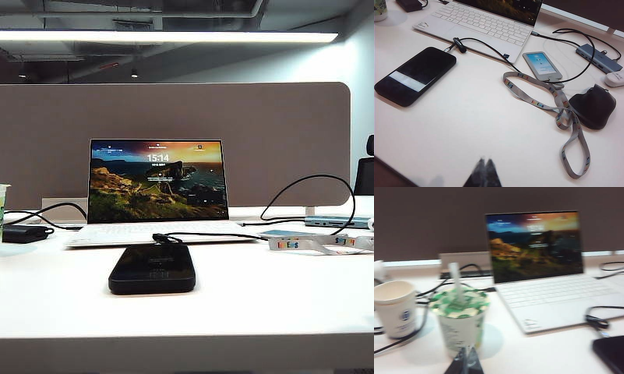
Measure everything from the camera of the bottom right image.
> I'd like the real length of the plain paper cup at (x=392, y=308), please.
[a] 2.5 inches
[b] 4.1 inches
[b] 4.1 inches
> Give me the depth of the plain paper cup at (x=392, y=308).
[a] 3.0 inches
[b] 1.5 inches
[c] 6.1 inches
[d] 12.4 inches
[d] 12.4 inches
